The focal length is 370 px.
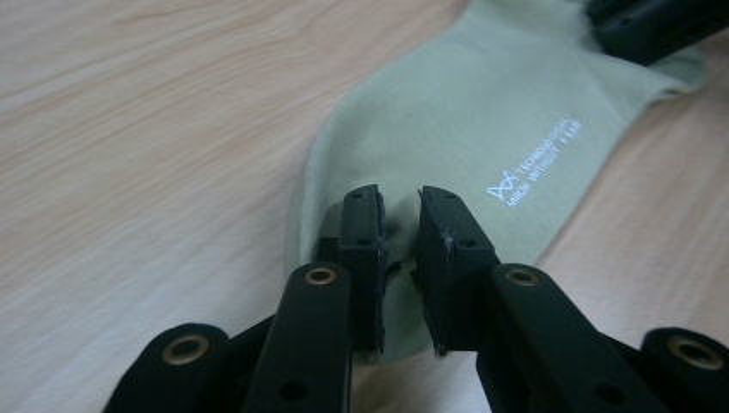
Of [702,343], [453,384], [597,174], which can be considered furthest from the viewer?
[597,174]

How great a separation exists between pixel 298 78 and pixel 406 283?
0.296ft

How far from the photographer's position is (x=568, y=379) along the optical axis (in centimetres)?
4.8

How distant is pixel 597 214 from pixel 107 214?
15.9cm

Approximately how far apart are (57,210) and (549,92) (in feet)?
0.544

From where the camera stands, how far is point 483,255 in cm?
7.2

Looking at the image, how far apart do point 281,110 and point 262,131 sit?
1.1 centimetres

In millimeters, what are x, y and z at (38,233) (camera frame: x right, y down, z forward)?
(-95, 8, 108)

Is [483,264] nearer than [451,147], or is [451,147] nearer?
[483,264]

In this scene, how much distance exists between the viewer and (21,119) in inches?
4.88

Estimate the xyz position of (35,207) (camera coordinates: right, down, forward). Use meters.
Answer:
(-0.099, 0.000, 0.111)

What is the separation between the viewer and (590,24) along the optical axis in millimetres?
152

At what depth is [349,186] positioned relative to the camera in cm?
10.4

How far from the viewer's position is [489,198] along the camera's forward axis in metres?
0.107

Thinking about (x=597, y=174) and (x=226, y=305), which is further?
(x=597, y=174)

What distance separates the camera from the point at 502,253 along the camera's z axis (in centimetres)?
10.1

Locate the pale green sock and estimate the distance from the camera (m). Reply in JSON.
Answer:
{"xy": [480, 110], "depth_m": 0.127}

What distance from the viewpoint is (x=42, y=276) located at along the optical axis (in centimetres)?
10.3
